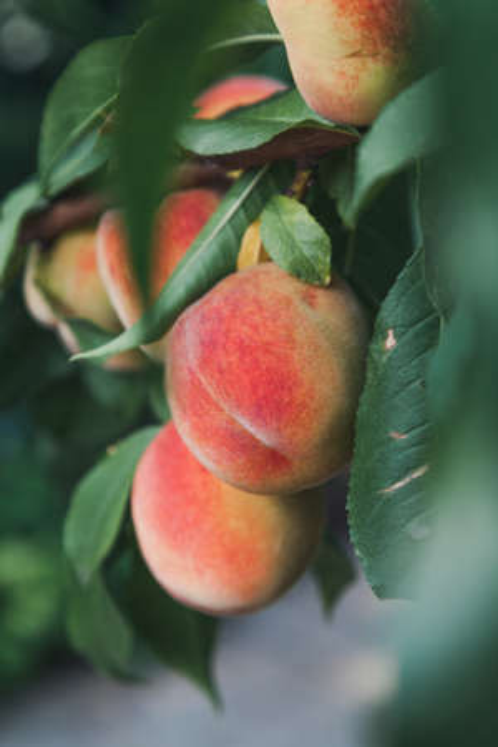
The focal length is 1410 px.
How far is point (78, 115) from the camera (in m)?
0.52
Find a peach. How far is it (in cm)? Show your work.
Location: (268, 379)
Opposite edges: (259, 492), (276, 266)
Apparent span = √((276 − 259)² + (492 − 266)²) = 227 px
Actual span ≈ 7.2 cm
Depth = focal length × actual span / apparent span = 1410 × 7.2 / 227 = 44.7 cm
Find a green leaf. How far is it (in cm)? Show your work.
Location: (395, 439)
Opposite edges: (382, 595), (419, 253)
Apparent span = √((419 − 382)² + (595 − 253)²) = 344 px
Actual span ≈ 10.2 cm
Depth = focal length × actual span / apparent span = 1410 × 10.2 / 344 = 41.8 cm
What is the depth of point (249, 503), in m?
0.51
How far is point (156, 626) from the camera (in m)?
0.62
